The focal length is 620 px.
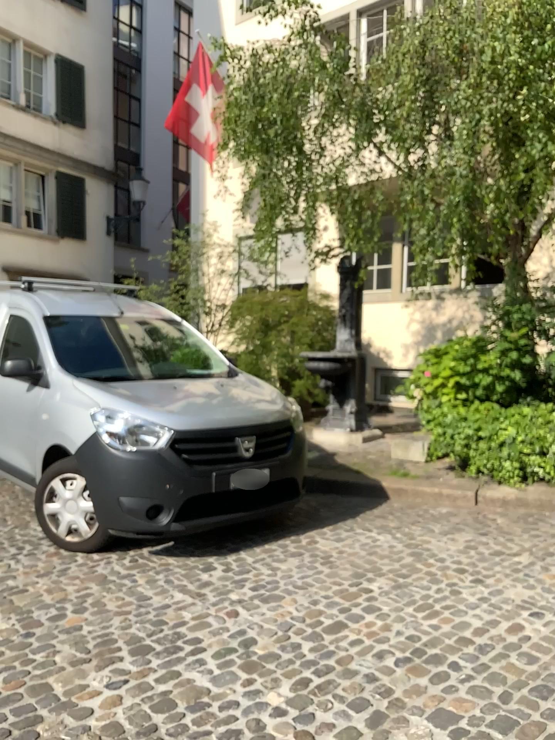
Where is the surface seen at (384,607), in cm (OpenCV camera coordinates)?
(51, 116, 300)

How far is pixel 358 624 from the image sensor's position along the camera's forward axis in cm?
283

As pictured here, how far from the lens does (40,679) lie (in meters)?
2.44

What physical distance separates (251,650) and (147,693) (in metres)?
0.48

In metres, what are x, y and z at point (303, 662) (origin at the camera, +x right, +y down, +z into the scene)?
(0.10, 1.20, 2.52)

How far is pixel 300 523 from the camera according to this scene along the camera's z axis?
14.3 feet

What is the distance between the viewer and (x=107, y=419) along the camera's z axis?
3727 mm

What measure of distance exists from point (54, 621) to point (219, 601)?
77cm

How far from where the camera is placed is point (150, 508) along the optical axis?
11.9 ft

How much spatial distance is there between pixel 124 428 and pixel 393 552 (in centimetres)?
179

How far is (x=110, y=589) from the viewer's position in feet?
10.6

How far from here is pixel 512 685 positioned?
7.72ft

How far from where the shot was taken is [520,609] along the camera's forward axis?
298 cm

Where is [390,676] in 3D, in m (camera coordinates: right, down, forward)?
(0.43, 1.20, 2.41)

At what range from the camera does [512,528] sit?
4.25 metres
